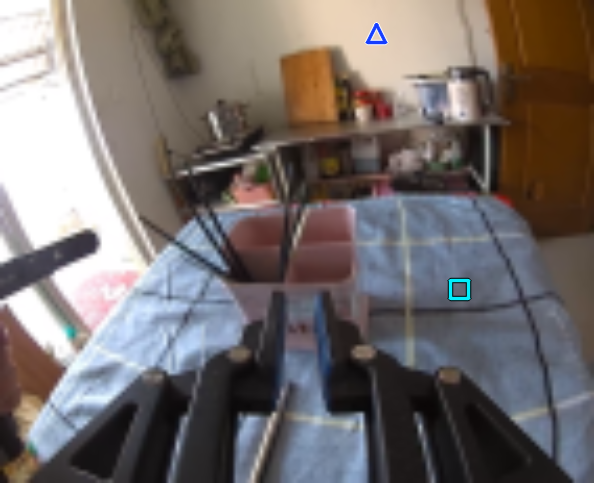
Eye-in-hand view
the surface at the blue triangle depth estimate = 117.9 centimeters
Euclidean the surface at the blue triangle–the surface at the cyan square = 149.4 centimeters
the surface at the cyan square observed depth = 32.9 centimeters
